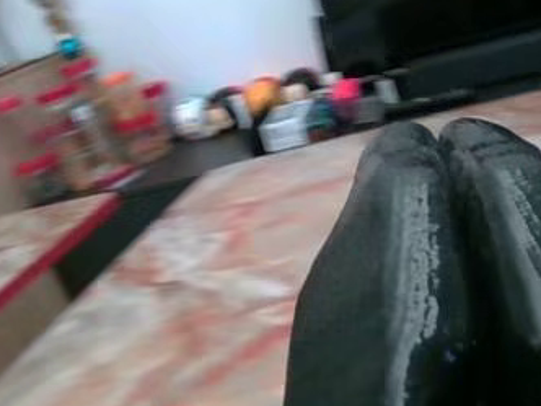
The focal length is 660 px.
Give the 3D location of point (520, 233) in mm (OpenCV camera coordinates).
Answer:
(26, 3, 66)

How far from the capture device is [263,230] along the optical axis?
682 mm

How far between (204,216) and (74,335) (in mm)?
224

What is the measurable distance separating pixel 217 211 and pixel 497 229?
28.63 inches

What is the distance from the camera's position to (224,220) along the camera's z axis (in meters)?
0.752

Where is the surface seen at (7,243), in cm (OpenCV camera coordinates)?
(-36.6, 5.6, 98.6)

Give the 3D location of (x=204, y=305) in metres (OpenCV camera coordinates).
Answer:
(-0.055, 0.087, 0.575)

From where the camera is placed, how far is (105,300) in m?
0.666

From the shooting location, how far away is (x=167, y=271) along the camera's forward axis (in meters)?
0.677

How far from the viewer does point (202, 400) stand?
44.8cm

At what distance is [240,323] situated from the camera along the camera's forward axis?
522 mm

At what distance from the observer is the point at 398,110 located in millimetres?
1442

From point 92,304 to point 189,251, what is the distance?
0.106m

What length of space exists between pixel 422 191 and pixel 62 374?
1.773 feet

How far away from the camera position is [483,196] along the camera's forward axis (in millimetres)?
72

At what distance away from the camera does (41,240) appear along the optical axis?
936 mm
